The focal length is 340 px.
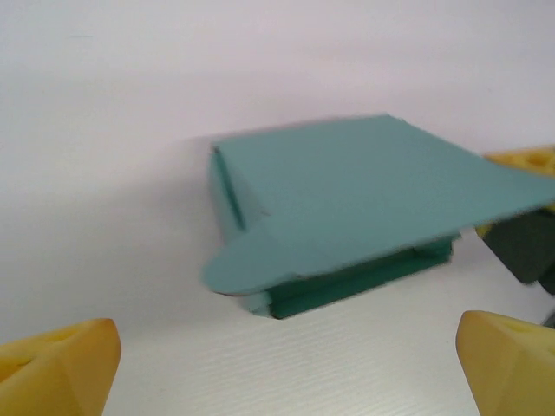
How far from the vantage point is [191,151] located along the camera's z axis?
25.8cm

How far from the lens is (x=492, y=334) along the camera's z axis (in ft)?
0.26

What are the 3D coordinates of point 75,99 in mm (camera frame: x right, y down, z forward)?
(-147, -80, 249)

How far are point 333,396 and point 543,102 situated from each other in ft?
1.33

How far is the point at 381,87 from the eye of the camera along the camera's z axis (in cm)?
33.2

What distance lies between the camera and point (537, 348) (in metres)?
0.07

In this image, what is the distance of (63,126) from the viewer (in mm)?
240

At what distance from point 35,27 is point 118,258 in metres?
0.20

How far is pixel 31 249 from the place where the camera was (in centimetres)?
20.9

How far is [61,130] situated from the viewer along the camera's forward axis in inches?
9.39

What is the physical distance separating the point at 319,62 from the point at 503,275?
9.94 inches

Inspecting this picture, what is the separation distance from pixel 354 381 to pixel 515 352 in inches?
7.22

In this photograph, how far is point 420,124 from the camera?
0.33m

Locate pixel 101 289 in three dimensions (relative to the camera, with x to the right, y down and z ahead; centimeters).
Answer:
(-10.9, 5.1, 21.2)

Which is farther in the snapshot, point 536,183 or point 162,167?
point 162,167

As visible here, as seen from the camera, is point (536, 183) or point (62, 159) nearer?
point (536, 183)

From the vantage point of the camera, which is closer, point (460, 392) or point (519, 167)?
point (519, 167)

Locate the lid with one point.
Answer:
(364, 191)
